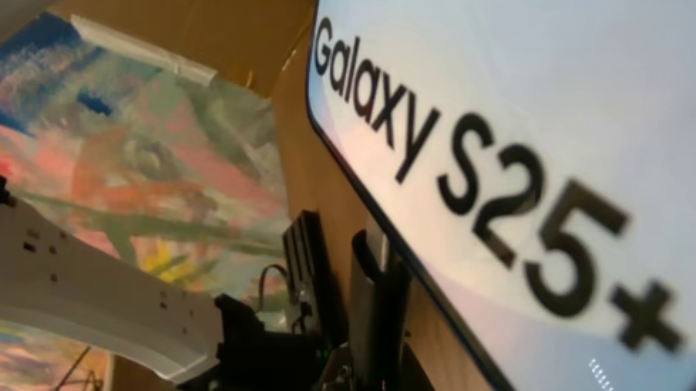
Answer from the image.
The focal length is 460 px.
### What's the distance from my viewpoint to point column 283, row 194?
1.145 meters

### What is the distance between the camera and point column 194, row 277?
1.335 meters

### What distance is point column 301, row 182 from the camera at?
0.688 meters

